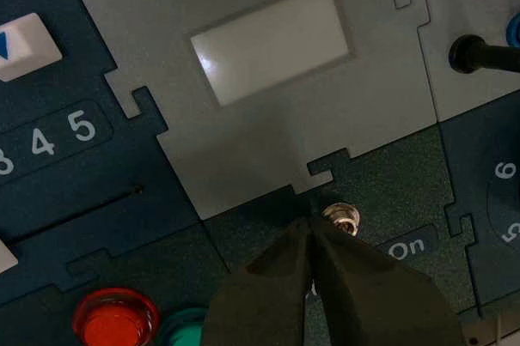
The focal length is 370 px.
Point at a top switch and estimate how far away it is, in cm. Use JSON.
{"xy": [14, 48], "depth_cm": 9.9}
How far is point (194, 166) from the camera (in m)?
0.13
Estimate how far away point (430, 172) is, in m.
0.15
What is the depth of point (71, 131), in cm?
12.3
